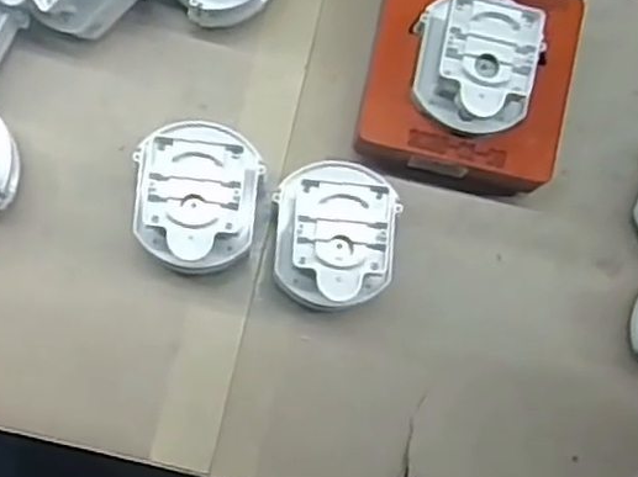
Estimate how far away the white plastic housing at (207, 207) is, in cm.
39.3
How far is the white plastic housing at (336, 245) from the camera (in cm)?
39.5
